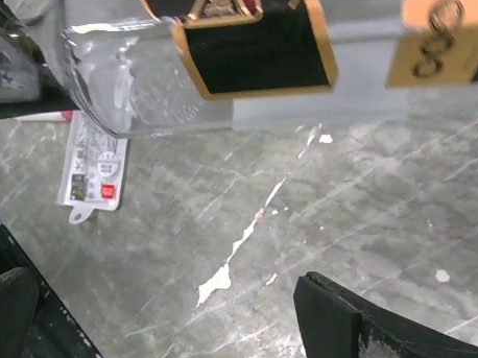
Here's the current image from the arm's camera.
Prompt: Lateral offset, tool tip to the bottle? (in mm)
Response: right by 5mm

Prompt: would 140mm of forward travel leave the gripper short of the bottle
Yes or no?
Response: no

